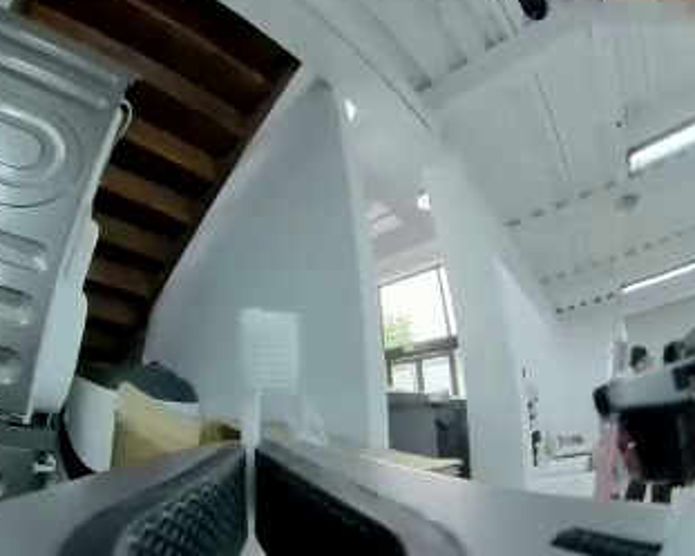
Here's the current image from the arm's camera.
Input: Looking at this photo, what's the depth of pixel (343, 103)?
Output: approximately 151 centimeters
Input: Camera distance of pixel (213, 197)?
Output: approximately 167 centimeters
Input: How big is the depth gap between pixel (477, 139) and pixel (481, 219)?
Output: approximately 38 centimeters
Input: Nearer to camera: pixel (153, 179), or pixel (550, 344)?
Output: pixel (153, 179)
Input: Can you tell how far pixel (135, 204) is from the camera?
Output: approximately 144 centimeters
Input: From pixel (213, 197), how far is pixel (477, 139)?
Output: approximately 178 centimeters
